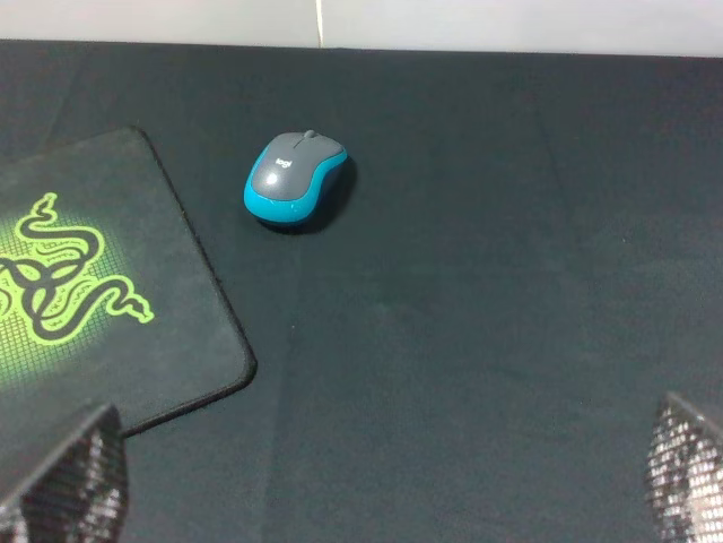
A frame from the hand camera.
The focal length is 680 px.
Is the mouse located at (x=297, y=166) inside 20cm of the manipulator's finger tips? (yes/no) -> no
